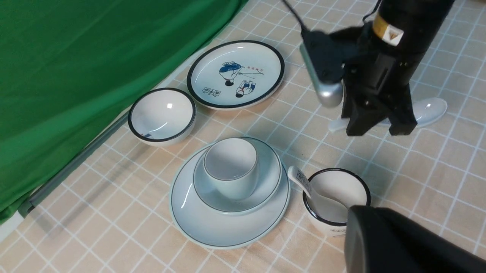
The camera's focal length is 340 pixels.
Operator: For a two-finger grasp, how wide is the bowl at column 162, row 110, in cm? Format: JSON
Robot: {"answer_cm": 11.2}
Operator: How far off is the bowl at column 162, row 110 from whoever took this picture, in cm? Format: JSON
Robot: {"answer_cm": 60.2}
